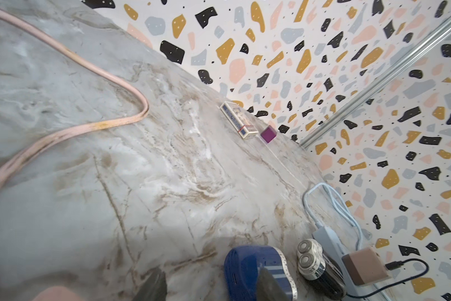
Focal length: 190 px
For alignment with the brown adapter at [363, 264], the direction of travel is right.
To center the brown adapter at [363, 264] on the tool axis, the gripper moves 224 mm right and 151 mm down.
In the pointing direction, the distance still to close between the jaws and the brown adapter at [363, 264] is 127 mm.
